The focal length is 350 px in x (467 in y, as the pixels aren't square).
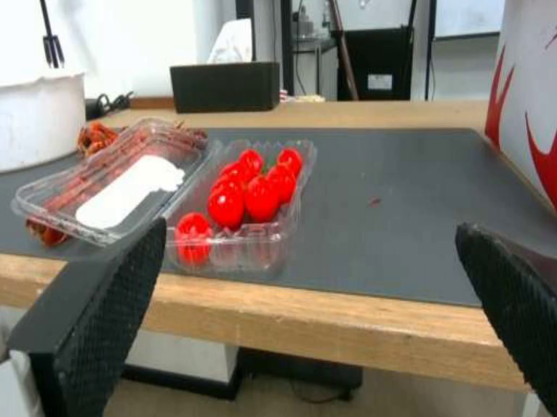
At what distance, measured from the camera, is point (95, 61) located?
0.949 metres

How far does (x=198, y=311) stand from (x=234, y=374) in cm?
104.7

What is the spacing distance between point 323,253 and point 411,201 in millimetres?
116

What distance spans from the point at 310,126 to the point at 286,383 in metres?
0.834

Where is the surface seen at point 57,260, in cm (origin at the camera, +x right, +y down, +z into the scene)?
(-17.9, 3.2, 28.5)

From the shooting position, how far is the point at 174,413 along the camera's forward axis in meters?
1.150

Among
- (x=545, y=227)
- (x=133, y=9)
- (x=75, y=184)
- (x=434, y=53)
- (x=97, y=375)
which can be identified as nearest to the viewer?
(x=97, y=375)

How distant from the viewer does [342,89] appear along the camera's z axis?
8.738ft

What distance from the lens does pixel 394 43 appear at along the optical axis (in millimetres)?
2507

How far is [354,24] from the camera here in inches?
100.15

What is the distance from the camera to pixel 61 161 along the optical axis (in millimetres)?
521

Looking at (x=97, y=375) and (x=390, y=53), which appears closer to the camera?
(x=97, y=375)

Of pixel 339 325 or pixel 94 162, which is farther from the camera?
pixel 94 162

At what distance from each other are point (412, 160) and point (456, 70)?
2.443 metres

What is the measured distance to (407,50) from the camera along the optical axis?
245.0 centimetres

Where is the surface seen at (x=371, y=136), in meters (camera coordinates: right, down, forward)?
(0.143, -0.082, 0.536)

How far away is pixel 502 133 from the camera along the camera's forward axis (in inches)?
15.89
